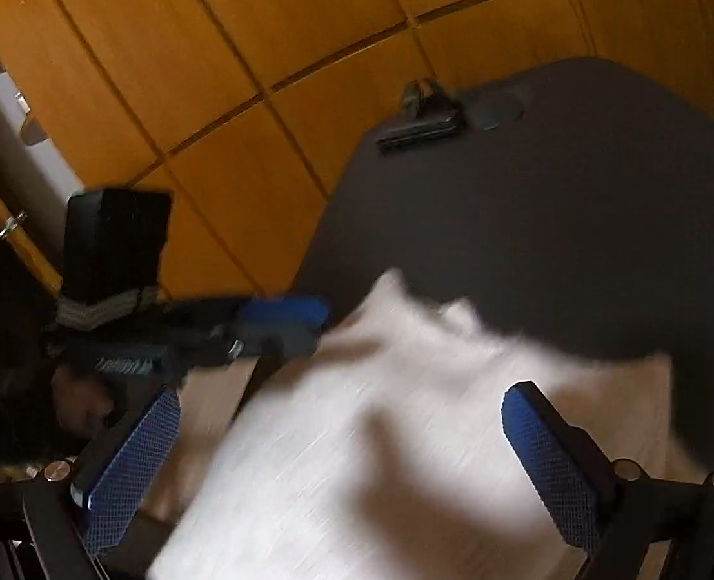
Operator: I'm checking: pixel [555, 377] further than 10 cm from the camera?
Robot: yes
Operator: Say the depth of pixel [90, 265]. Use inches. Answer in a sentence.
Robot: Looking through the camera, pixel [90, 265] is about 8.9 in away.
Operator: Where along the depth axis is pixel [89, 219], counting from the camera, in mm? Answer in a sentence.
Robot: From the viewpoint of this photo, pixel [89, 219] is 225 mm away.
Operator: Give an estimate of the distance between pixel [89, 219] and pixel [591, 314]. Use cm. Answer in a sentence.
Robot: The Euclidean distance from pixel [89, 219] to pixel [591, 314] measures 35.3 cm.
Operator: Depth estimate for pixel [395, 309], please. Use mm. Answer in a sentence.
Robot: The camera is separated from pixel [395, 309] by 334 mm.
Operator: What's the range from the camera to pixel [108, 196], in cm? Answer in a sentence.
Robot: In camera coordinates, pixel [108, 196] has a depth of 22.7 cm.
